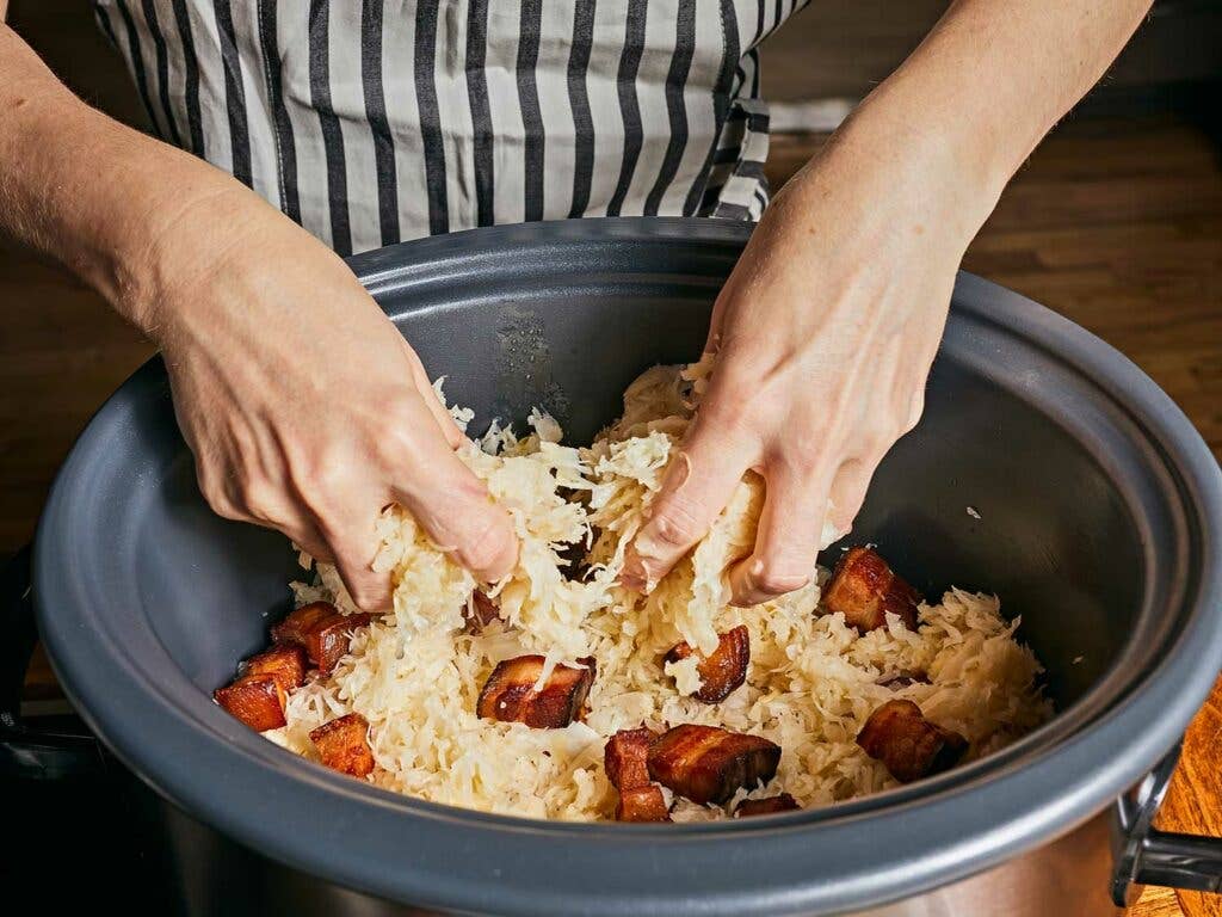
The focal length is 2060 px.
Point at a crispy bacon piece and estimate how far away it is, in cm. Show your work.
Position in the image: (710, 762)
Opposite edges: (649, 761), (778, 762)
Size in the image = sqrt((778 - 649)**2 + (762 - 761)**2) = 129 px
Actual size ~ 3.8 cm
Depth = focal length * actual size / size in the image = 2060 * 3.8 / 129 = 60.7 cm
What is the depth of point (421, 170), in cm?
77.8
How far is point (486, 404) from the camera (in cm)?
71.3
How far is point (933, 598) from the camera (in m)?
0.691
